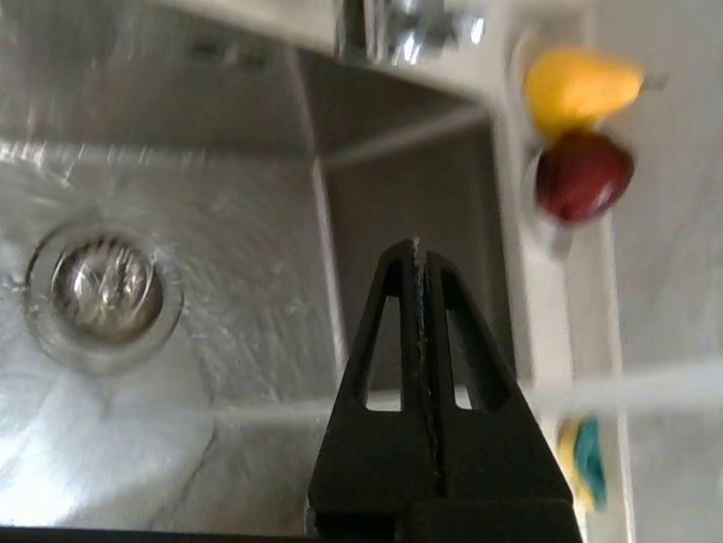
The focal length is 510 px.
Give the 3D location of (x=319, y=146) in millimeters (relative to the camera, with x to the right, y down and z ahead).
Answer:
(-42, -123, 505)

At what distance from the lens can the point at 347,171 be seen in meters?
0.530

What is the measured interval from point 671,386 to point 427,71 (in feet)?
1.232

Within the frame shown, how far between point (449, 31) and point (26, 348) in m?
0.325

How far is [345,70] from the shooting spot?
0.320 metres

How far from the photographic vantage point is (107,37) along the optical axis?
0.733 ft

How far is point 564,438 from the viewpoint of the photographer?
48.0cm

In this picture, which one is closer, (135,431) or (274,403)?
(135,431)

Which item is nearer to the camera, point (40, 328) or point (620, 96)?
point (40, 328)

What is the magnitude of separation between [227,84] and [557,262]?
1.139 ft

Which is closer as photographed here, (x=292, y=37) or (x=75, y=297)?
(x=292, y=37)

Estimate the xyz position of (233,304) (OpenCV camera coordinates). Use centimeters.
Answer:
(-11.6, 3.1, 45.6)

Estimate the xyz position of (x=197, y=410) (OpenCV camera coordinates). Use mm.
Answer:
(-137, 117, 420)

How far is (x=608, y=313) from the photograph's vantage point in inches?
19.58

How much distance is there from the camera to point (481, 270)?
45.8 cm

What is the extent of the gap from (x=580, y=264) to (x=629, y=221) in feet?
0.199

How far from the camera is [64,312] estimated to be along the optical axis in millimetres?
356

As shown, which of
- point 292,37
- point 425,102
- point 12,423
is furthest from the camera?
point 425,102

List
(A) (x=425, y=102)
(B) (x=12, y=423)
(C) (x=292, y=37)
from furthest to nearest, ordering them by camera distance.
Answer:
1. (A) (x=425, y=102)
2. (B) (x=12, y=423)
3. (C) (x=292, y=37)

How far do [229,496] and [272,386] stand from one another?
0.335ft

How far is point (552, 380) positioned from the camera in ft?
1.572

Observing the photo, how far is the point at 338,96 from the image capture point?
367 millimetres

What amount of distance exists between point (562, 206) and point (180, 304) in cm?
33.5
